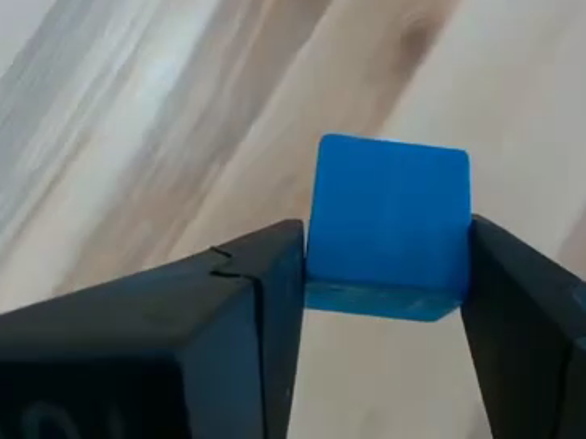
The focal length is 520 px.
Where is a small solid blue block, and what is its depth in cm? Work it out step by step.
Pixel: (389, 226)
Edges: (310, 220), (467, 237)
Apparent span = √((467 - 310)² + (237 - 220)²) = 158 px
Physical span ≈ 2.9 cm
Depth = focal length × physical span / apparent span = 520 × 2.9 / 158 = 9.5 cm
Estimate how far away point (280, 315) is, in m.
0.077
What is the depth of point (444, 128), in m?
0.209
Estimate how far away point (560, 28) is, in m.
0.216
